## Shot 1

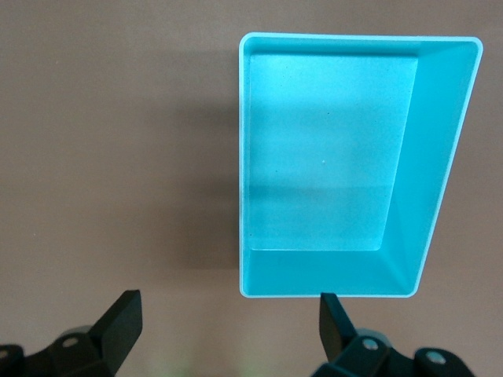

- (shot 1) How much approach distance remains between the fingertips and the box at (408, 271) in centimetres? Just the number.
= 24.5
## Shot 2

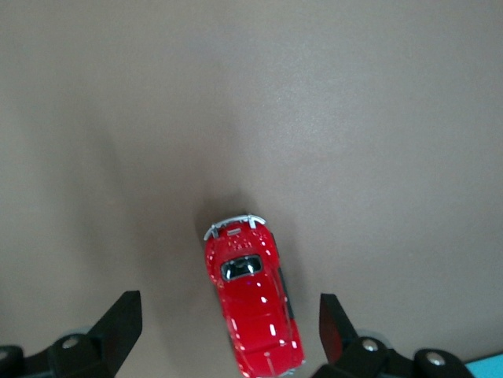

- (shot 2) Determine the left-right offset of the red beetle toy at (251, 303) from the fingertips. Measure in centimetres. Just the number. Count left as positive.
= -1.0
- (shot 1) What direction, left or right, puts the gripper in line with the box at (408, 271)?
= right
